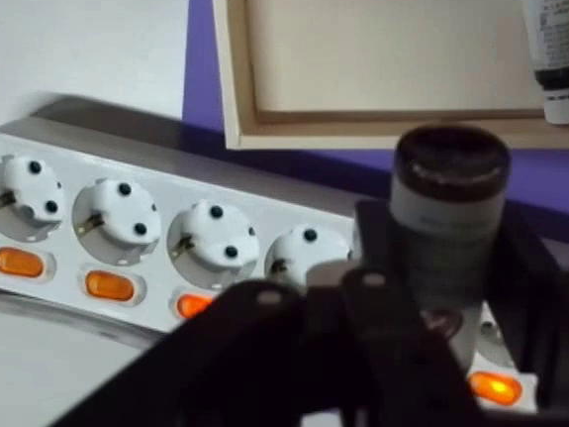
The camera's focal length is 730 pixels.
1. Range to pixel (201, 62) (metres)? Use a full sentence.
The range from the camera to pixel (201, 62) is 0.319 m.
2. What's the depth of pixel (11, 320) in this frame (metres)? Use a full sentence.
From where the picture was taken, pixel (11, 320) is about 0.378 m away.
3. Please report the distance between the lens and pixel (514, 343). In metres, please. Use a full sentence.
Along the camera's viewing axis, pixel (514, 343) is 0.145 m out.
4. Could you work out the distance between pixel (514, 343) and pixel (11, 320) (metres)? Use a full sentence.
Taking depth into account, pixel (514, 343) and pixel (11, 320) are 0.298 m apart.
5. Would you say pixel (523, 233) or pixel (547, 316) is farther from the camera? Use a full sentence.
Out of pixel (523, 233) and pixel (547, 316), the one further from the camera is pixel (523, 233).
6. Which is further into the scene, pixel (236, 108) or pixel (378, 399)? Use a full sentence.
Of pixel (236, 108) and pixel (378, 399), the more remote from the camera is pixel (236, 108).
